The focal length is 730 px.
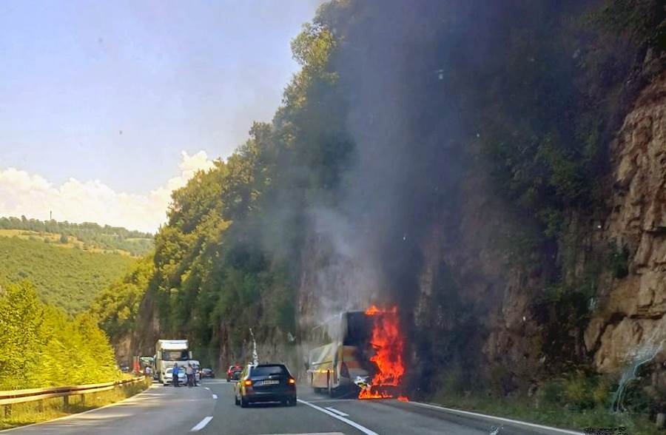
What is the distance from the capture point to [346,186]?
41.4 metres

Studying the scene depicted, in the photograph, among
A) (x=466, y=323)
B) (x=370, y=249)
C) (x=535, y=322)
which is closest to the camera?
(x=535, y=322)

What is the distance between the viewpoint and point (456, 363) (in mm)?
23672

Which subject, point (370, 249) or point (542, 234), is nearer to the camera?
point (542, 234)

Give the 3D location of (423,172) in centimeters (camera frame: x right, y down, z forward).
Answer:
(384, -193, 3089)

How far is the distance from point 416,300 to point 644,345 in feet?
48.6

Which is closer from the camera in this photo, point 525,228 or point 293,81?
point 525,228

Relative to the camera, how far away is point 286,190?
5828cm

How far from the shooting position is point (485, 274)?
80.6ft

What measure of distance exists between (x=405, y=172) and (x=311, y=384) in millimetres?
10657

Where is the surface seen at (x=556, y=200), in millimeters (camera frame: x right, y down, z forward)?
(6139, -477, 20016)

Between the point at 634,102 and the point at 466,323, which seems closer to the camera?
the point at 634,102

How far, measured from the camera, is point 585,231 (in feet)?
62.1

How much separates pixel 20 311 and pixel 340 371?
11.2 meters

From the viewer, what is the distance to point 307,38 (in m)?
54.5

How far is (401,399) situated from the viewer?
24.8 metres

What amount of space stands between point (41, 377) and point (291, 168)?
35630mm

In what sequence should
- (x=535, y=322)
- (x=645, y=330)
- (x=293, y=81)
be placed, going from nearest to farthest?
(x=645, y=330)
(x=535, y=322)
(x=293, y=81)

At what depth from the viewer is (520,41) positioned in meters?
23.3

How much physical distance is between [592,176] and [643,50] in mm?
3314

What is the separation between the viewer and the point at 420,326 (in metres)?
26.4

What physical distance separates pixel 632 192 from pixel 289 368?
45.0 metres

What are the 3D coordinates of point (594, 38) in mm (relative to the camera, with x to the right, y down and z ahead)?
(7157, -4890, 19969)
